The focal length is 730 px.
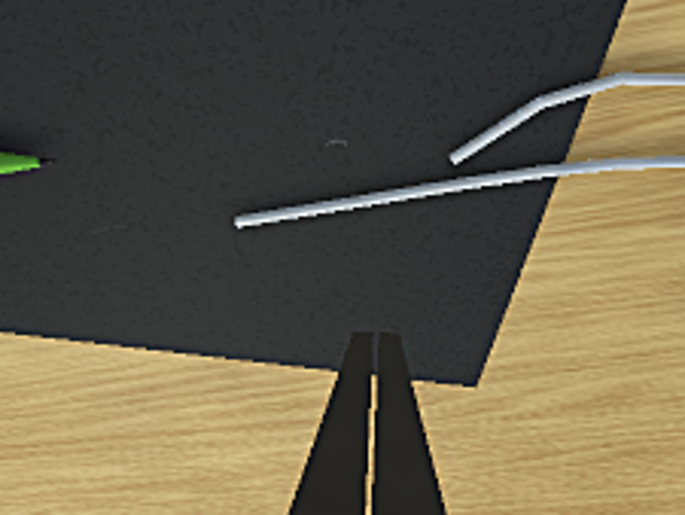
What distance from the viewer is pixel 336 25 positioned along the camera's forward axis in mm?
203

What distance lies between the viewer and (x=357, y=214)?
254 mm

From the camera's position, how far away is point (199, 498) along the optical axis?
1.339 ft

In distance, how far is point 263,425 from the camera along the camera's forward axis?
35.4cm

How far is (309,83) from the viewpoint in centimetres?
21.8

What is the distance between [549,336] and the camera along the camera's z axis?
0.966 feet

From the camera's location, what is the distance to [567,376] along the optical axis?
31.2 centimetres

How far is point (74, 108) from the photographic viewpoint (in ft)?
0.76
